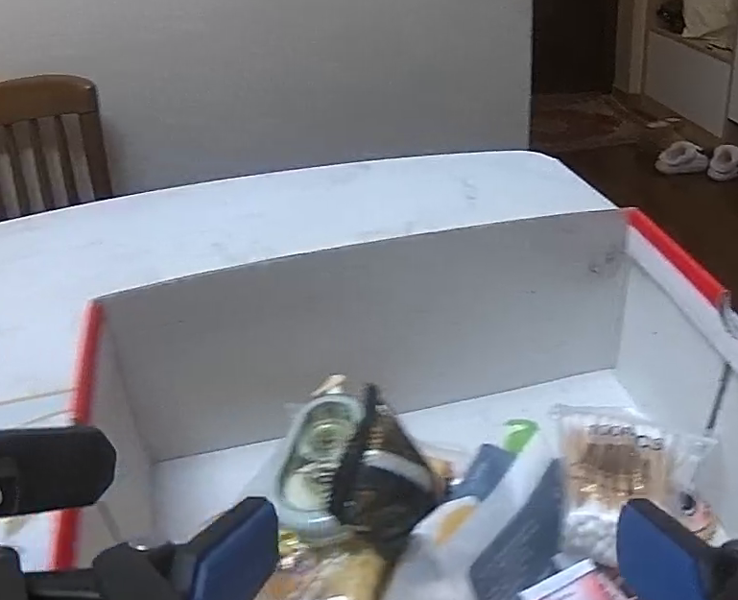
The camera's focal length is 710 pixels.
> Depth to point 231,165, please. In mm, please. Tell me briefly.
Roughly 1367 mm from the viewpoint.
> Between point 658,399 and point 448,438, what's the distance? In mm, please. Tell me briefly.
Around 114 mm.
> Need depth of point 448,438 from the camera. In mm, please. Tell me briefly.
It's 372 mm away.
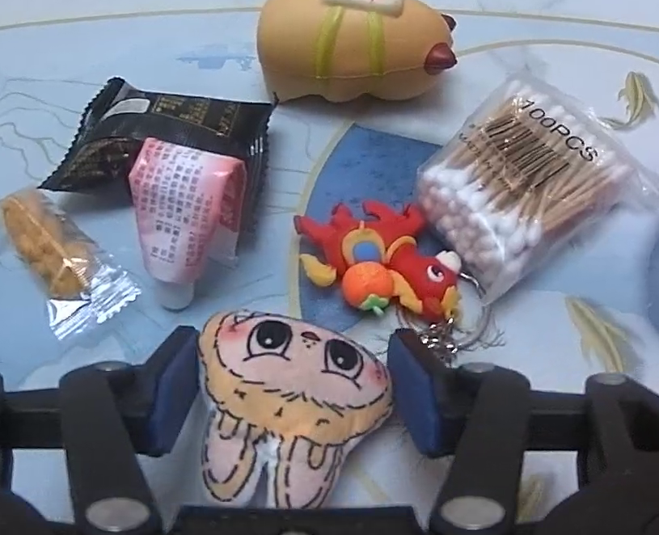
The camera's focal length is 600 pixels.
> Depth to point 204,34, please. In mm, please. Tell me briefly.
Roughly 272 mm from the viewpoint.
> Between point 335,400 and point 76,348, what's the distance? In mm, please. Tell me briefly.
Around 98 mm.
> Need depth of point 77,302 from the camera. In mm, please. Tell me briefly.
It's 183 mm away.
